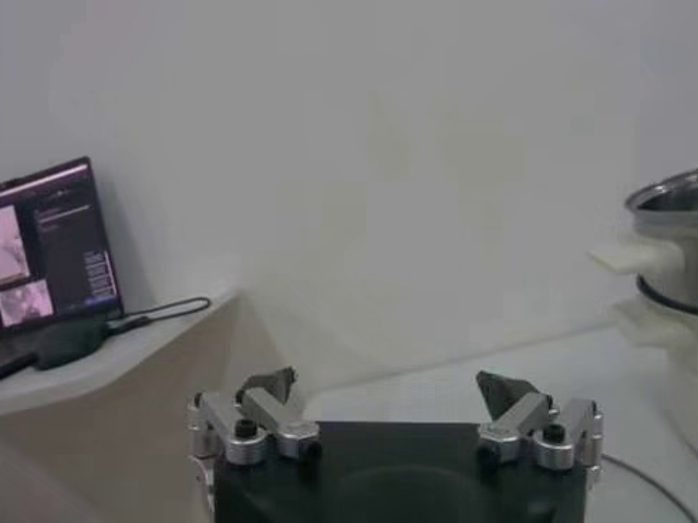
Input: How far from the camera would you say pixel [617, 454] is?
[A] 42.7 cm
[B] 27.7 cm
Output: A
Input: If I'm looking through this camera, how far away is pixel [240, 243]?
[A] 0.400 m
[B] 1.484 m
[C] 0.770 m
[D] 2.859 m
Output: C
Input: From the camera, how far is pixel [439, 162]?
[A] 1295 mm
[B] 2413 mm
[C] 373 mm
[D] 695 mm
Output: D
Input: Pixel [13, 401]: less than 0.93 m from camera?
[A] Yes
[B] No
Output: A
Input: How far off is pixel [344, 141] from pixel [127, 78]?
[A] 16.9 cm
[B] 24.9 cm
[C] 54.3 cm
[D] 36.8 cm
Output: D
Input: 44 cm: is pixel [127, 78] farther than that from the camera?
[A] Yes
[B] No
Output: A
